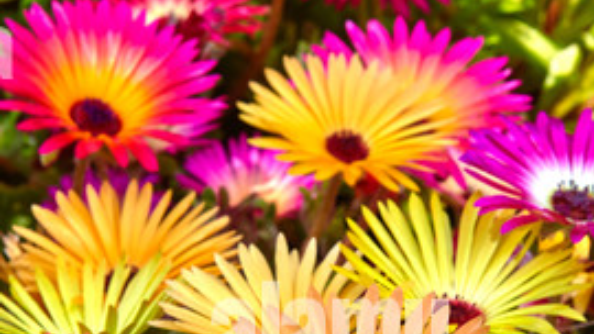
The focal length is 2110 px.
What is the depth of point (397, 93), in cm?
38.5
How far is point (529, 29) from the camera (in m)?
0.50
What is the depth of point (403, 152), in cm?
36.6
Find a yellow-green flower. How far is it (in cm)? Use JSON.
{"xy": [467, 269], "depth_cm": 34.6}
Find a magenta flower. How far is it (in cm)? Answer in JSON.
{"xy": [194, 3], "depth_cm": 44.9}
